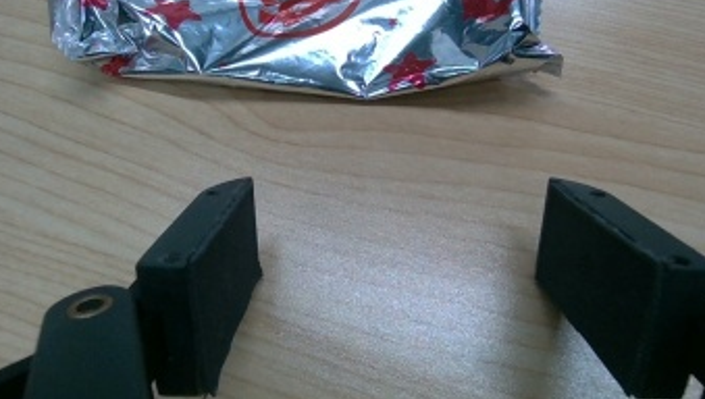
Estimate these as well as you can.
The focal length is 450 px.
* **greater camera distance (the point at (456, 175), the foil packet near (304, 7)):** The foil packet near (304, 7).
* **greater camera distance (the point at (196, 204), the point at (123, 256)):** The point at (123, 256).
* **greater camera distance (the point at (477, 100), the point at (263, 373)):** The point at (477, 100).
* **greater camera distance (the point at (28, 150), the point at (508, 312)):** The point at (28, 150).
* **3D distance between the point at (477, 100) and the foil packet near (304, 7):** 6 centimetres.
* **3D distance between the point at (28, 150) and the point at (508, 312):** 13 centimetres.
* **Euclidean the point at (456, 175)–the point at (263, 373):** 7 centimetres.
